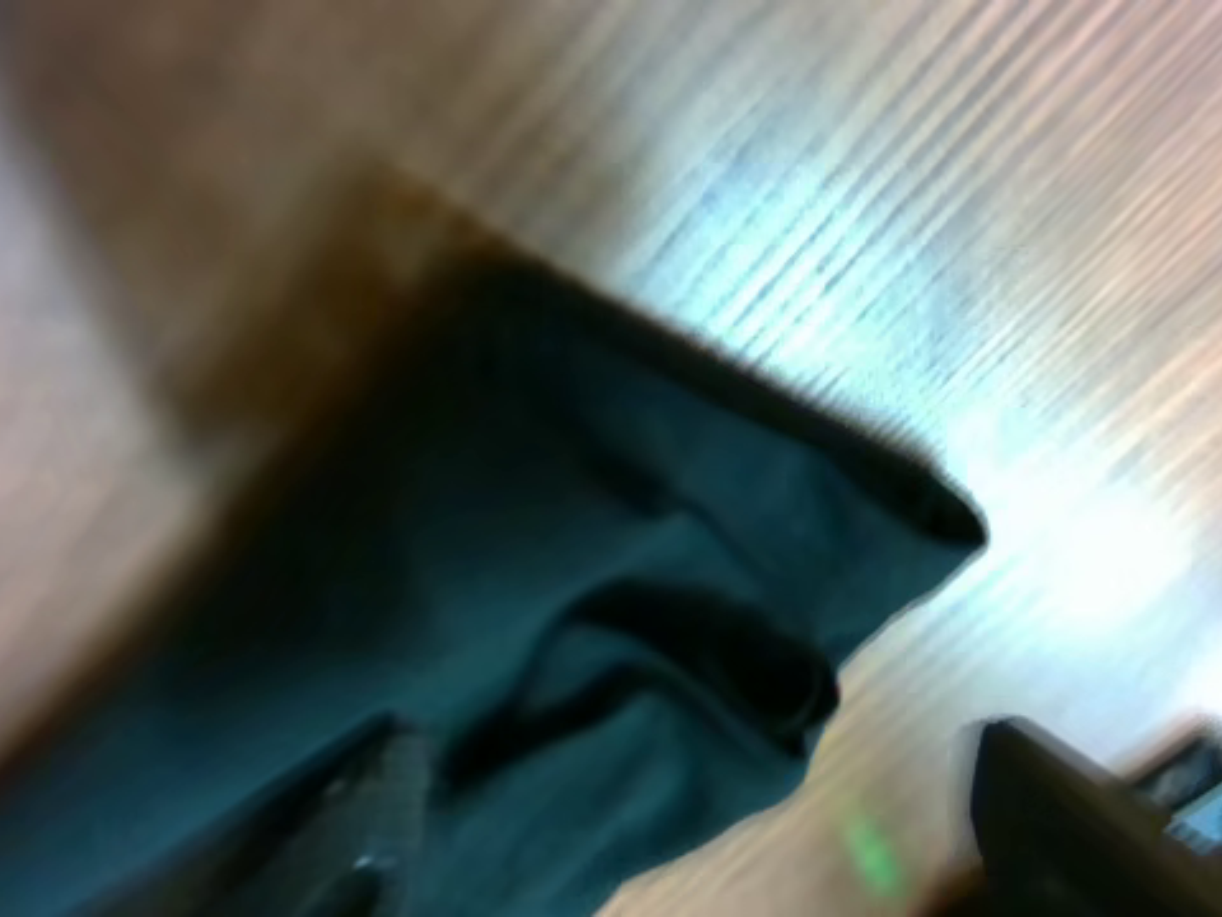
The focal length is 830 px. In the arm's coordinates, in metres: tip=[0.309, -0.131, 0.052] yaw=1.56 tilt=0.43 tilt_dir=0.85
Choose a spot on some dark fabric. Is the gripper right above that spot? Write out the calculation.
Dark fabric: at (586, 556)
Spot straight below the gripper: (588, 472)
Gap right in the picture ≈ -0.002 m
Gap up in the picture ≈ -0.015 m
Picture right, in the arm's axes = (cos(yaw), sin(yaw)) = (cos(1.56), sin(1.56)) = (0.011, 1.000)
Picture up, in the arm's axes = (-sin(yaw), cos(yaw)) = (-1.000, 0.011)
Move = gap right · picture right + gap up · picture up = -0.002 · (0.011, 1.000) + (-0.015) · (-1.000, 0.011) = (0.015, -0.002) m
Target = tip + move = (0.309, -0.131) + (0.015, -0.002) = (0.324, -0.133) m
Length of the move = √(0.015² + (-0.002)²) = 0.015 m
Lined up (within 0.02 m)? 0.015 < 0.02, so yes
